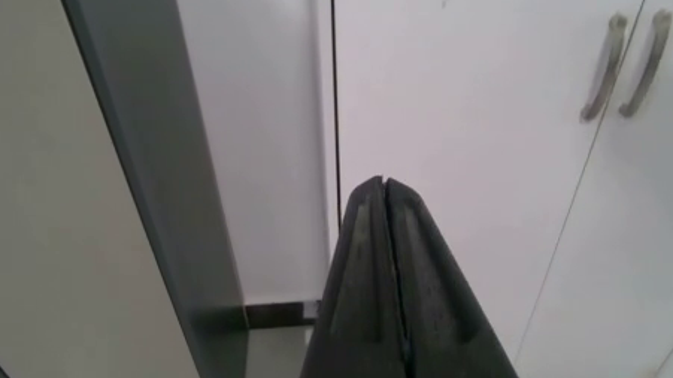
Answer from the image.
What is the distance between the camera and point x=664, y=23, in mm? 294 mm or so.
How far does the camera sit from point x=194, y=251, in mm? Depth: 467 mm.
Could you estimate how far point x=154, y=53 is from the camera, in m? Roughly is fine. Approximately 0.39 m.
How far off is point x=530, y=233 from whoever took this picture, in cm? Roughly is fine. 39 cm, roughly.
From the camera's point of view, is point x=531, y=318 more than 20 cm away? yes
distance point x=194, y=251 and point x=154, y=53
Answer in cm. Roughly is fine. 19 cm
